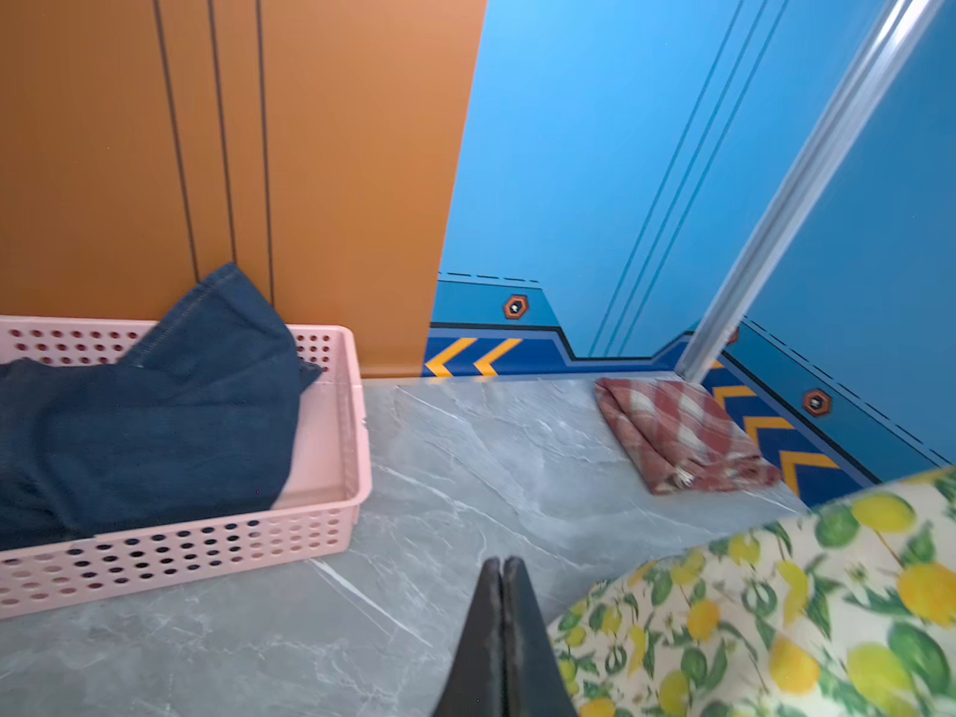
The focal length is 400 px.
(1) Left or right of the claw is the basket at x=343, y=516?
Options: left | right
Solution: left
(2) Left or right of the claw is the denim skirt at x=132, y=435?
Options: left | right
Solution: left
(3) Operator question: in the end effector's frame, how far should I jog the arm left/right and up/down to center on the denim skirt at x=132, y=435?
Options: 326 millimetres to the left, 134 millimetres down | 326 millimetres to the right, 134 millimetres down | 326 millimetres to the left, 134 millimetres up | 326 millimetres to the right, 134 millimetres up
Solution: 326 millimetres to the left, 134 millimetres down
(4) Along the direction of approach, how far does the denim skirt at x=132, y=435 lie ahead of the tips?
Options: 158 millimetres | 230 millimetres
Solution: 230 millimetres
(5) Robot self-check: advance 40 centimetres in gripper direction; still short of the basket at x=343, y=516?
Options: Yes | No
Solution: No
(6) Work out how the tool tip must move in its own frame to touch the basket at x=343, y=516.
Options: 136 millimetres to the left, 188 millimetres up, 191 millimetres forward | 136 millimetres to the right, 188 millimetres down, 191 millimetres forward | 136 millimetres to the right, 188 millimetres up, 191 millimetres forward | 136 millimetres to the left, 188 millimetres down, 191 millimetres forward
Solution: 136 millimetres to the left, 188 millimetres down, 191 millimetres forward
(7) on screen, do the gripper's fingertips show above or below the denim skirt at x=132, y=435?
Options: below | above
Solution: below
